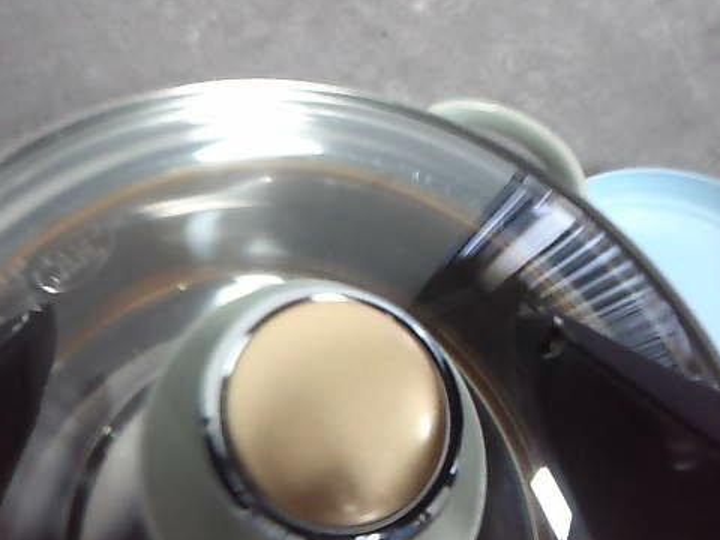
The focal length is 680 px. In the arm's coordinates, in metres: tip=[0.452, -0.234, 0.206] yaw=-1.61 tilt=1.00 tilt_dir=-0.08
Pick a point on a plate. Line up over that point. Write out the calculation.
Plate: pixel (690, 221)
Spot straight below the gripper: (286, 322)
Offset right in the image ≈ 0.232 m
Offset up in the image ≈ 0.149 m
Image right, in the arm's axes = (cos(yaw), sin(yaw)) = (cos(-1.61), sin(-1.61)) = (-0.039, -0.999)
Image up, in the arm's axes = (-sin(yaw), cos(yaw)) = (0.999, -0.039)
Move = offset right × image right + offset up × image up = 0.232 × (-0.039, -0.999) + 0.149 × (0.999, -0.039) = (0.140, -0.238) m
Target = tip + move = (0.452, -0.234) + (0.140, -0.238) = (0.592, -0.472) m
Distance to move = √(0.140² + (-0.238)²) = 0.276 m
Lined up before the move (within 0.02 m)? 0.276 ≥ 0.02, so no
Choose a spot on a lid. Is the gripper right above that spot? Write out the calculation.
Lid: pixel (174, 203)
Spot straight below the gripper: (286, 322)
Offset right in the image ≈ -0.032 m
Offset up in the image ≈ 0.066 m
Image right, in the arm's axes = (cos(yaw), sin(yaw)) = (cos(-1.61), sin(-1.61)) = (-0.039, -0.999)
Image up, in the arm's axes = (-sin(yaw), cos(yaw)) = (0.999, -0.039)
Move = offset right × image right + offset up × image up = -0.032 × (-0.039, -0.999) + 0.066 × (0.999, -0.039) = (0.067, 0.029) m
Target = tip + move = (0.452, -0.234) + (0.067, 0.029) = (0.519, -0.205) m
Distance to move = √(0.067² + 0.029²) = 0.073 m
Lined up (within 0.02 m)? 0.073 ≥ 0.02, so no
